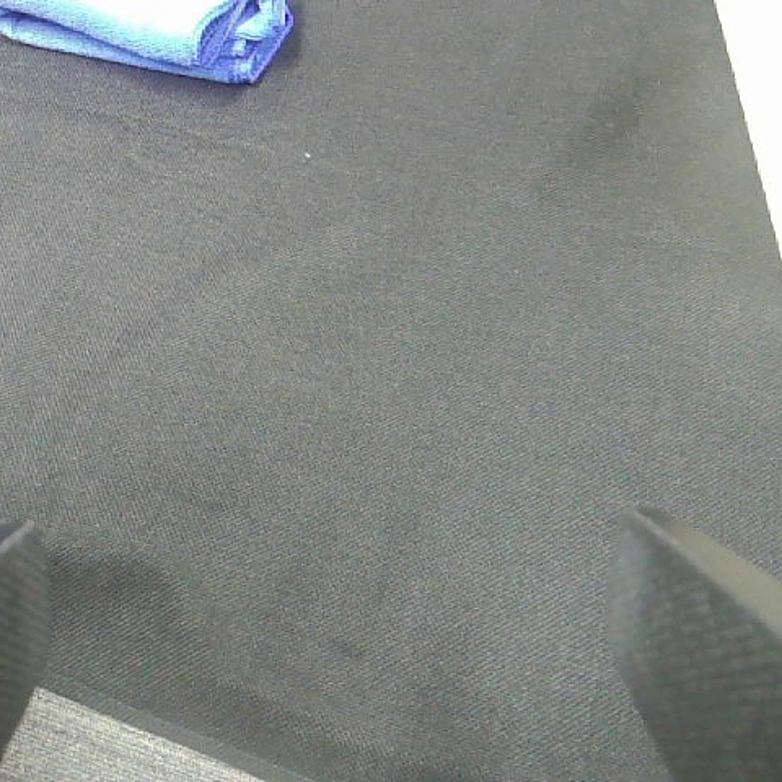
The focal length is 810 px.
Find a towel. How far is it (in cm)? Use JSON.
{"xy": [139, 26], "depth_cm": 45.8}
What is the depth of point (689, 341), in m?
0.395
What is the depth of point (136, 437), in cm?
37.6
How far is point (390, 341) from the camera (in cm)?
39.8
